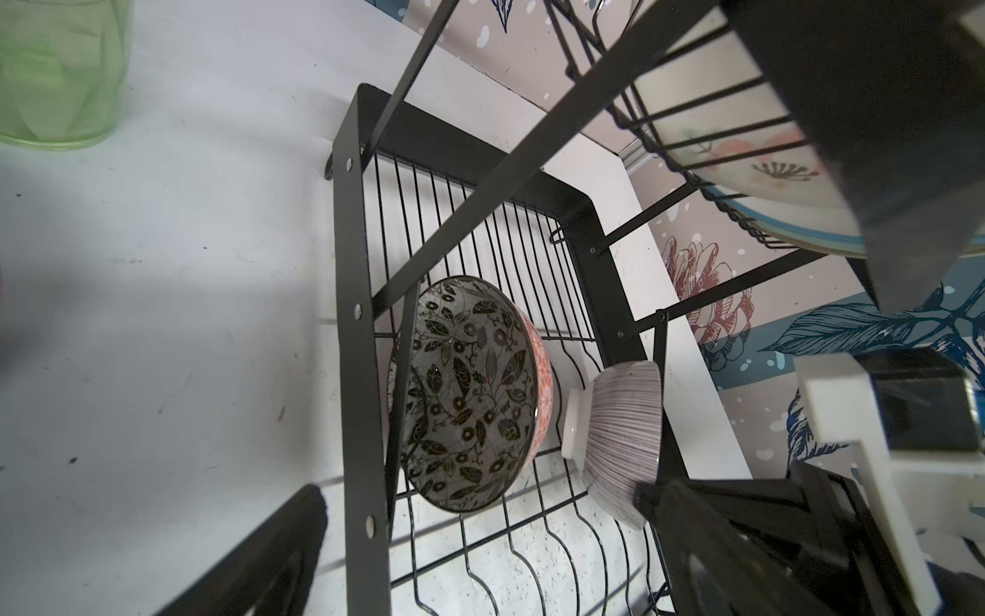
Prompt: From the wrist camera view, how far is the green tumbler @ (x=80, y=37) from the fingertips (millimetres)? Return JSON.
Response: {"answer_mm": 235}

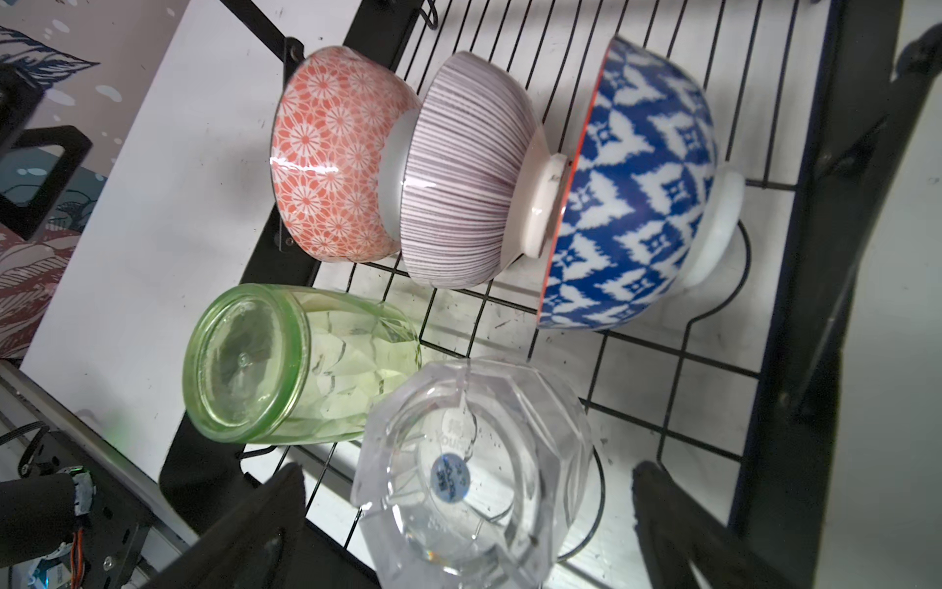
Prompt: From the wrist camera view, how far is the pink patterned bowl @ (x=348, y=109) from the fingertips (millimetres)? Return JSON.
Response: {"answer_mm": 154}

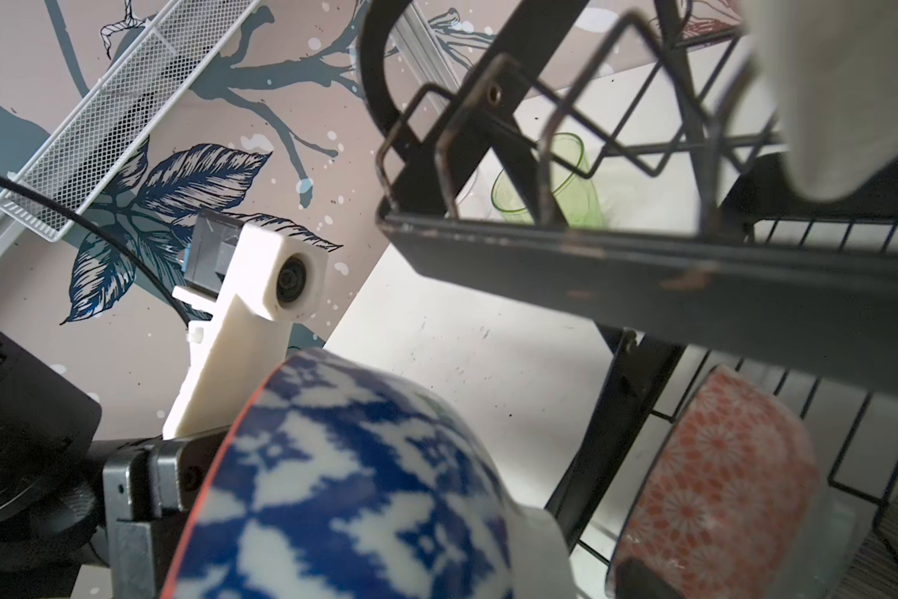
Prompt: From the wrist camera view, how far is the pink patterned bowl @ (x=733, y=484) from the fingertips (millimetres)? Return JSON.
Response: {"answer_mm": 121}

